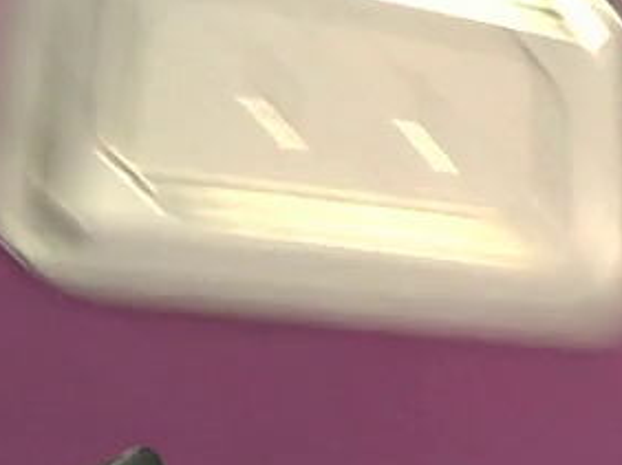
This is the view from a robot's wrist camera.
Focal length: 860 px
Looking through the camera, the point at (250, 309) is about 30.2 cm away.
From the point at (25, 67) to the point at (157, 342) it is 10.3 cm.
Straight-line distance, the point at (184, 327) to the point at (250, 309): 2.3 cm.
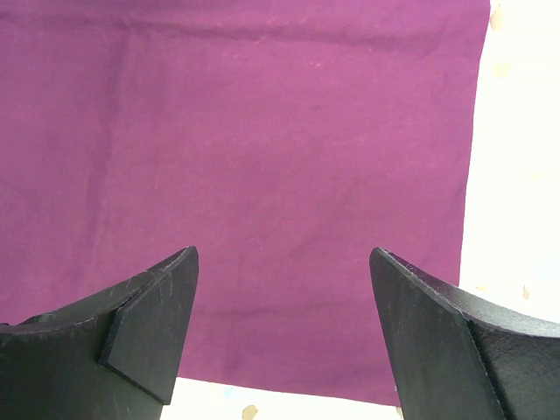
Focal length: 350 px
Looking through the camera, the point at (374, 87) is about 28.9 cm away.
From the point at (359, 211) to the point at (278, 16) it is 18.2 cm.
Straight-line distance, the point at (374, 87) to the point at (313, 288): 17.6 cm.
